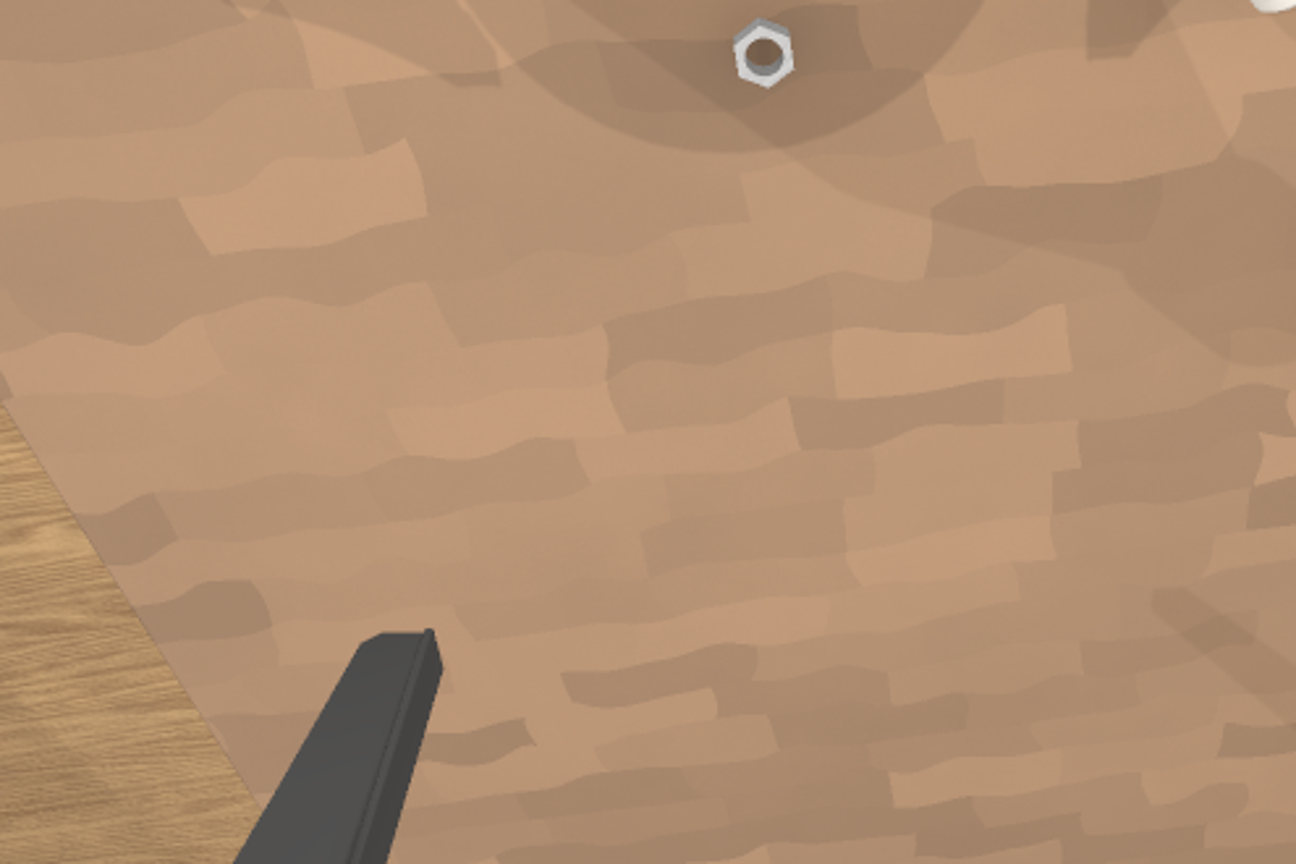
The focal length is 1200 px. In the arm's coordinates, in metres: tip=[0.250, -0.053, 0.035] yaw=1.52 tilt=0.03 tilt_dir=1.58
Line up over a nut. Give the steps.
Nut: at (776, 66)
Spot straight below the gripper: (817, 173)
Offset right in the picture: about -0.007 m
Offset up in the picture: about 0.022 m
Picture right, in the arm's axes = (cos(yaw), sin(yaw)) = (cos(1.52), sin(1.52)) = (0.051, 0.999)
Picture up, in the arm's axes = (-sin(yaw), cos(yaw)) = (-0.999, 0.051)
Move = offset right * picture right + offset up * picture up = -0.007 * (0.051, 0.999) + 0.022 * (-0.999, 0.051) = (-0.022, -0.006) m
New position = tip + move = (0.250, -0.053) + (-0.022, -0.006) = (0.228, -0.059) m
Length of the move = sqrt((-0.022)^2 + (-0.006)^2) = 0.023 m
Lined up before the move (within 0.02 m)? 0.023 >= 0.02, so no
